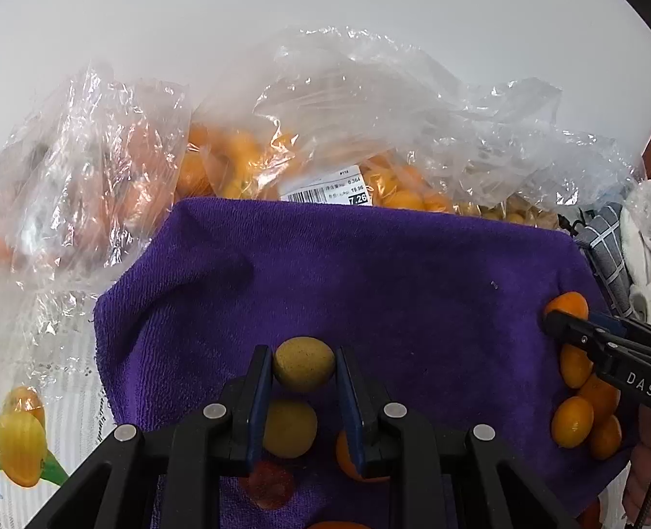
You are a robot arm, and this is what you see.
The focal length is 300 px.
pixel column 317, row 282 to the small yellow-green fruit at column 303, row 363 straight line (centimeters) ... 7
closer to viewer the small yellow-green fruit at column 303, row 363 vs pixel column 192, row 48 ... small yellow-green fruit at column 303, row 363
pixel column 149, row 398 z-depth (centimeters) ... 9
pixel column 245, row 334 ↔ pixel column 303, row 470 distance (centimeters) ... 7
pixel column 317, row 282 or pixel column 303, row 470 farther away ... pixel column 317, row 282
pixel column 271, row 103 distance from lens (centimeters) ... 16
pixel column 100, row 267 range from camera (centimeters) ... 14
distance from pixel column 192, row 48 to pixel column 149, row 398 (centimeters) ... 24
